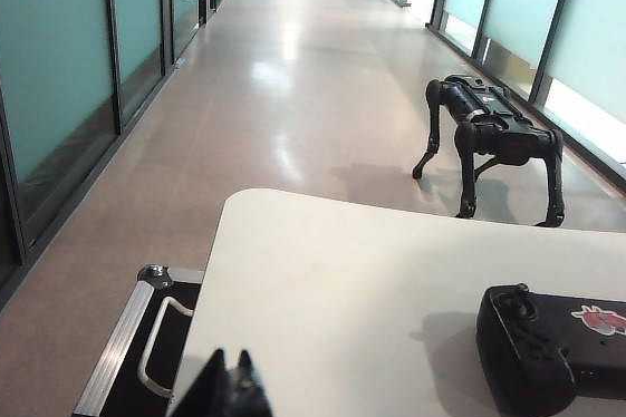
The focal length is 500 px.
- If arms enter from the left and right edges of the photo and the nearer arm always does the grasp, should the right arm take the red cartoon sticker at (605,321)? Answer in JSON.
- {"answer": "yes"}
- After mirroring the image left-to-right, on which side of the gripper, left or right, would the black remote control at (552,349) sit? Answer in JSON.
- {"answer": "left"}
